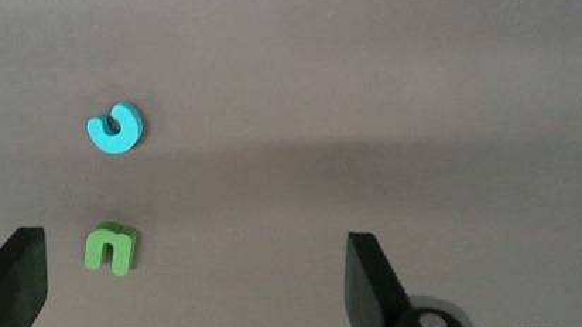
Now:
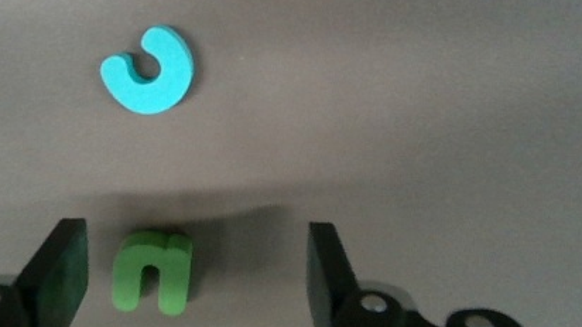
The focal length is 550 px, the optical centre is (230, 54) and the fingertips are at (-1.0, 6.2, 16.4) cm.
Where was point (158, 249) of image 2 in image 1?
[114, 234]
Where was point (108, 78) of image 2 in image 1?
[90, 129]
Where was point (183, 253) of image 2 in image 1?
[129, 238]
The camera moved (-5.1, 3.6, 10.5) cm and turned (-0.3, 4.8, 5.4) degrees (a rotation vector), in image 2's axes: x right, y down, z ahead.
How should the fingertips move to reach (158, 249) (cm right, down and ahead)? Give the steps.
Same point in image 1: (114, 234)
Lens distortion: small
Corrected for the turn = (114, 234) rotated by (0.3, -4.8, -5.4) degrees = (83, 247)
Disparity in x = 83 - 158 = -75 px
Pixels from centre = 83 - 230 = -147 px
Depth = (focal length × move right - pixels from centre × move ahead) / disparity = (550 × (-5.1) - (-147) × 10.5) / (-75) = (-2805 - (-1543.5)) / (-75) = -1261.5 / (-75) = 16.8 cm
Right of the camera = (x - centre x) × depth / focal length = (158 - 230) × 16.8 / 550 = -2.2 cm
Down from the camera = (y - centre y) × depth / focal length = (249 - 54) × 16.8 / 550 = 6.0 cm
Offset = (right, down, depth) - fingertips = (-2.2, 6.0, 16.8) - (-1.0, 6.2, 16.4) = (-1.2, -0.2, 0.4) cm
Between the fingers? yes
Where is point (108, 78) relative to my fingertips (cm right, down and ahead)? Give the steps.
Same point in image 1: (90, 129)
Lens distortion: small
Corrected for the turn = (90, 129) rotated by (0.3, -4.8, -5.4) degrees = (48, 143)
Disparity in y = 143 - 78 = 65 px
Pixels from centre = 143 - 54 = 89 px
Depth = (focal length × move down - pixels from centre × move ahead) / disparity = (550 × 3.6 - 89 × 10.5) / 65 = (1980 - 934.5) / 65 = 1045.5 / 65 = 16.1 cm
Right of the camera = (x - centre x) × depth / focal length = (108 - 230) × 16.1 / 550 = -3.6 cm
Down from the camera = (y - centre y) × depth / focal length = (78 - 54) × 16.1 / 550 = 0.7 cm
Offset = (right, down, depth) - fingertips = (-3.6, 0.7, 16.1) - (-1.0, 6.2, 16.4) = (-2.6, -5.5, -0.3) cm
Between the fingers? no
